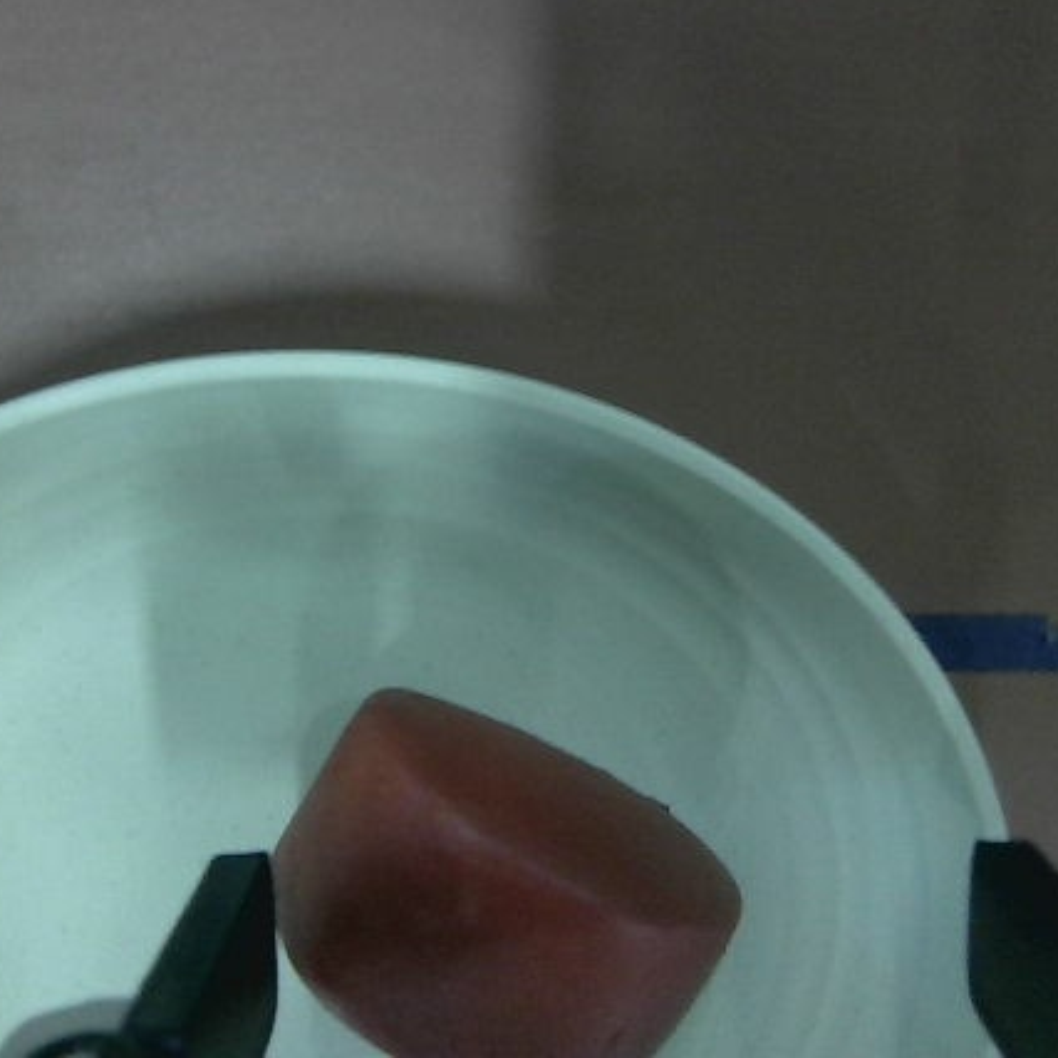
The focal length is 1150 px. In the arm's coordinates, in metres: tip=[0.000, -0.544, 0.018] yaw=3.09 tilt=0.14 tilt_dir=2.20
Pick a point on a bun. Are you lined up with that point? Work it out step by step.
Bun: at (506, 895)
Spot straight below the gripper: (613, 879)
Error right in the image ≈ -0.017 m
Error up in the image ≈ 0.010 m
Image right, in the arm's axes = (cos(yaw), sin(yaw)) = (cos(3.09), sin(3.09)) = (-0.999, 0.052)
Image up, in the arm's axes = (-sin(yaw), cos(yaw)) = (-0.052, -0.999)
Move = error right × image right + error up × image up = -0.017 × (-0.999, 0.052) + 0.010 × (-0.052, -0.999) = (0.016, -0.011) m
Target = tip + move = (0.000, -0.544) + (0.016, -0.011) = (0.016, -0.555) m
Distance to move = √(0.016² + (-0.011)²) = 0.019 m
Lined up (within 0.02 m)? 0.019 < 0.02, so yes
